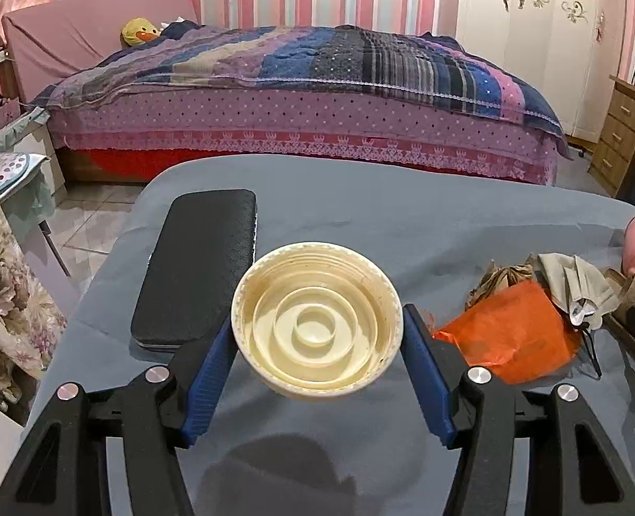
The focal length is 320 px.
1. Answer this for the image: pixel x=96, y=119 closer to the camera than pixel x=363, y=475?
no
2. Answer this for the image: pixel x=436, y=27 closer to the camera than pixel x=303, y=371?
no
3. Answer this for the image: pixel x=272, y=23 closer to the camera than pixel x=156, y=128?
no
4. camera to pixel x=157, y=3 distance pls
Roughly 65.1 inches.
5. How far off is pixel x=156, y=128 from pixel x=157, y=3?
I'd say 68.5 inches.
